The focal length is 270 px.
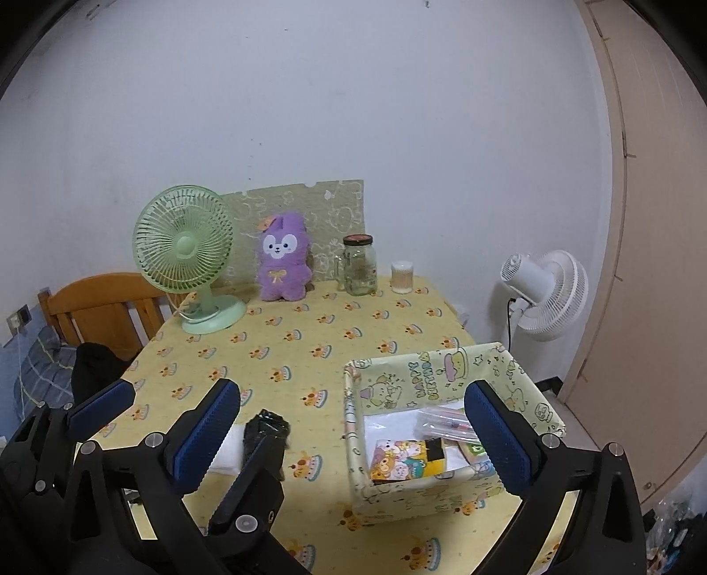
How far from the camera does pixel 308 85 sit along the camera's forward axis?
0.537 meters

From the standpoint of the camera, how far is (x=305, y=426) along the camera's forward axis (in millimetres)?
332

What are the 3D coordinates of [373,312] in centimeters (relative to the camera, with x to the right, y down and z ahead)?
(4.7, 1.7, 60.0)

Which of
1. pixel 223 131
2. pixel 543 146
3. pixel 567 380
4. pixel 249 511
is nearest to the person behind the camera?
pixel 249 511

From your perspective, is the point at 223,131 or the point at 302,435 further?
the point at 223,131

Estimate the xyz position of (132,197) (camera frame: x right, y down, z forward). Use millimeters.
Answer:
(-688, -335, 597)

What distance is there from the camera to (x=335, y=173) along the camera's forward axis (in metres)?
0.659

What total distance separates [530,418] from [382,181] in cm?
65.0

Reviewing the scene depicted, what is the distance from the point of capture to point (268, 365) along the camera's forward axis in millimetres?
451

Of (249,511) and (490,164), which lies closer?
(249,511)

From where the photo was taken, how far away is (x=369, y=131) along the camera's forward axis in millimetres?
613

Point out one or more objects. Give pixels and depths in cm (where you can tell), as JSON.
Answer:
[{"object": "black bag", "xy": [265, 431]}, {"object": "fabric storage box", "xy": [420, 380], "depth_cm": 30.5}]

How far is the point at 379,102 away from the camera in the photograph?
57.5cm

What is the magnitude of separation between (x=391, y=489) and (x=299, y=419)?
8.32 inches

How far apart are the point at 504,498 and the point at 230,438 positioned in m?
0.327

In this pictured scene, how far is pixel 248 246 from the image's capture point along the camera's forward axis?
2.371 feet

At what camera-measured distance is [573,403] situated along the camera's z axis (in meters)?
0.995

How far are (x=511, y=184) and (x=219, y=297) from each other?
92.8 cm
